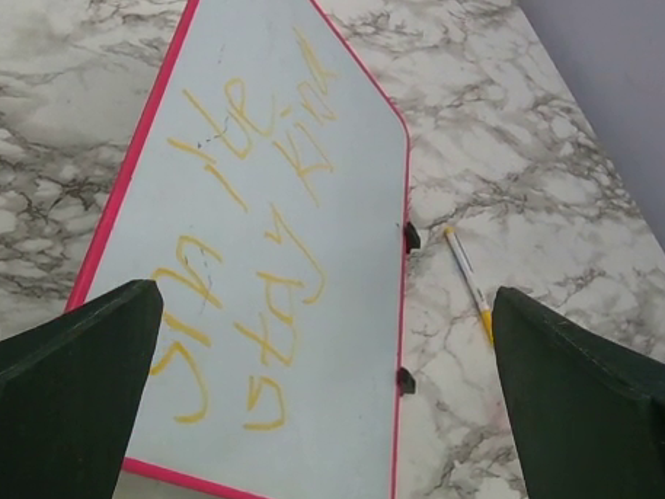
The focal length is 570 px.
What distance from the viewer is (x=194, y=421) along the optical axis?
0.300 m

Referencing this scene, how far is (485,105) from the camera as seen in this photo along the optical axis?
782 millimetres

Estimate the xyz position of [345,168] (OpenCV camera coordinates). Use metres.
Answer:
(0.012, -0.071, 0.496)

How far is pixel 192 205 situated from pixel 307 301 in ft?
0.381

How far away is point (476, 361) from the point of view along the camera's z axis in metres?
0.573

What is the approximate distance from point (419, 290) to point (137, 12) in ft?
1.345

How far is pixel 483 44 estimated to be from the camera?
852 millimetres

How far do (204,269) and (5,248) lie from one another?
0.649 feet

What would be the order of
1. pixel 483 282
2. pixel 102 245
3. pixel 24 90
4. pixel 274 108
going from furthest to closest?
pixel 483 282, pixel 24 90, pixel 274 108, pixel 102 245

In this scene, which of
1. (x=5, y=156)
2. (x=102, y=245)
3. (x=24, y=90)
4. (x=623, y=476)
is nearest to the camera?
(x=623, y=476)

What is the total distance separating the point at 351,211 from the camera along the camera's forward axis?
0.487 meters

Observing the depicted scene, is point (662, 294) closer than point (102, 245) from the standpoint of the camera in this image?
No

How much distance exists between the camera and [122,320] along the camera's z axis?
12.8cm

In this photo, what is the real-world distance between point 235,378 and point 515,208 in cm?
49.1

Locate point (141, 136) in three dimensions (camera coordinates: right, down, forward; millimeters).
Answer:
(-105, -63, 313)

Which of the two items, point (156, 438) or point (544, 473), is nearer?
point (544, 473)

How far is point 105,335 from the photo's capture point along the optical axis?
0.392 ft

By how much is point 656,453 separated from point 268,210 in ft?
1.106

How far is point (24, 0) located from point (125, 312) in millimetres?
533

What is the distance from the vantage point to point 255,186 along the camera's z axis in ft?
1.264

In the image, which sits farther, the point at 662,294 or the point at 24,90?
the point at 662,294

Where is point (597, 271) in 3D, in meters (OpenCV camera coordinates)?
(0.340, 0.028, 0.724)

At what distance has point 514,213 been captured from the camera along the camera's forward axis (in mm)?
703
